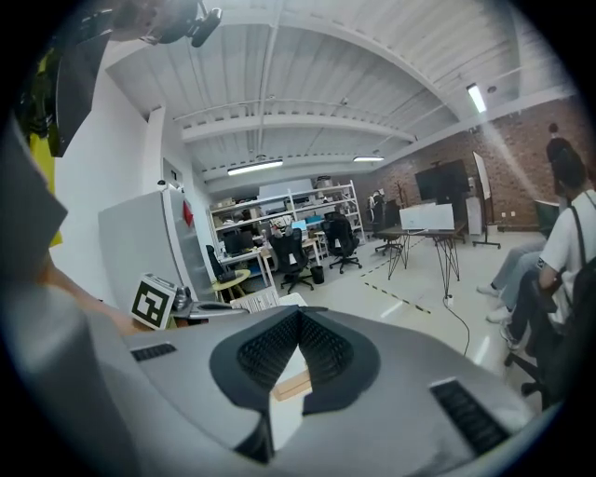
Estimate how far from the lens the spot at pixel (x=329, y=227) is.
264 centimeters

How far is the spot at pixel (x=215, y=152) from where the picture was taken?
247 centimeters

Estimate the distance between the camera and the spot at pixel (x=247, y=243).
302 centimeters

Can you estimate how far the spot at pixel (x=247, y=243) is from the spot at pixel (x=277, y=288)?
118 centimeters

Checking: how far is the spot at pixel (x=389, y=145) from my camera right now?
356 centimeters

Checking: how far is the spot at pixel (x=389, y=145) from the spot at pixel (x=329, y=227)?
370 centimeters

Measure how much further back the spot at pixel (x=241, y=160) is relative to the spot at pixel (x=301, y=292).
88 centimeters

